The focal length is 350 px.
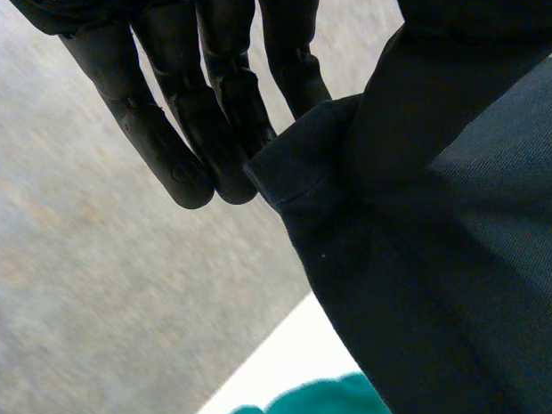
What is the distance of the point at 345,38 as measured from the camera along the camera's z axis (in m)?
0.753

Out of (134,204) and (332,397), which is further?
(134,204)

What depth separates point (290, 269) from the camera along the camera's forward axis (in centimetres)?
71.5

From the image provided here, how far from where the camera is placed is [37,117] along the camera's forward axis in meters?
0.533

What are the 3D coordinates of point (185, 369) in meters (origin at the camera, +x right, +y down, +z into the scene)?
(-0.166, 0.298, 0.639)

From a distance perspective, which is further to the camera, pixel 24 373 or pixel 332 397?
pixel 24 373

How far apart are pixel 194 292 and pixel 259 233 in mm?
164

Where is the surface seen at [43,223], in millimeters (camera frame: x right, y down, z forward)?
(-366, 27, 544)

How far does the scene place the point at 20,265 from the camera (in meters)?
0.535

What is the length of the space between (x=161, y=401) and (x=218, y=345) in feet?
0.451

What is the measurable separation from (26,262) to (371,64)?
0.763 m

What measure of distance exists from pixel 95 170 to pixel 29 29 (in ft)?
0.737

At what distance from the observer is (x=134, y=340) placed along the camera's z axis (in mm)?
604

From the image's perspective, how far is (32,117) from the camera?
531 mm

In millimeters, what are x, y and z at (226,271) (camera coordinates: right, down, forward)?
(-94, 123, 662)

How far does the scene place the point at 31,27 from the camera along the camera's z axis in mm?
520

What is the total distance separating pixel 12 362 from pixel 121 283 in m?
0.192

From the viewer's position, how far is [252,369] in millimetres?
649

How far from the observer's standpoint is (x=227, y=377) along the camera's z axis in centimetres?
67.1

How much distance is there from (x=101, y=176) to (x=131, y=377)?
35.0 centimetres
